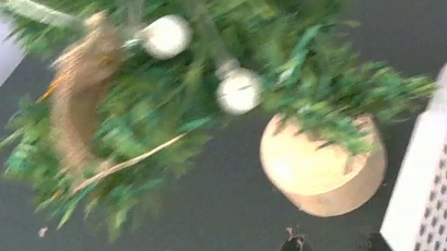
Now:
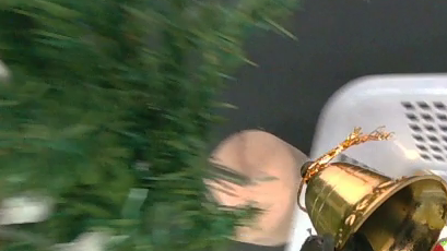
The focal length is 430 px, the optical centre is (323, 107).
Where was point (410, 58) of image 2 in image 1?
out of view
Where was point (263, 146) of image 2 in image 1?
hidden
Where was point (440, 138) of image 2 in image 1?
out of view
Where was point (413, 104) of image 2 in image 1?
out of view
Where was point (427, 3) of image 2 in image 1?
out of view
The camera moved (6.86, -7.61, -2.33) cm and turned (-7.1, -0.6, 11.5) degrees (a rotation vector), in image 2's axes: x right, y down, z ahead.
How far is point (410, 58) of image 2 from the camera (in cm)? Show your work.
In image 1: out of view, so can't triangulate
Depth by eye ~ 39.6 cm
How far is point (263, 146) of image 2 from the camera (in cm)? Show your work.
In image 1: hidden, so can't triangulate
Depth by eye ~ 36.4 cm
